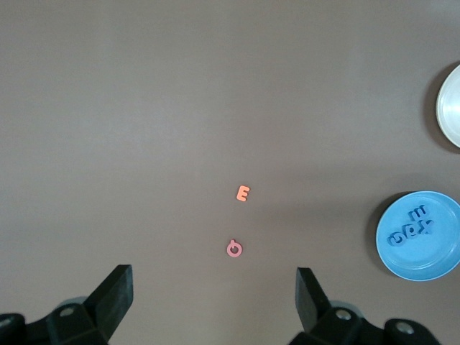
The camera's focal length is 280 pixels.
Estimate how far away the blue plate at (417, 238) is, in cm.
62.4
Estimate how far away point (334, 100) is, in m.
0.590
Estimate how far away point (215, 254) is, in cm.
62.4
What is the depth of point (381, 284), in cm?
62.7
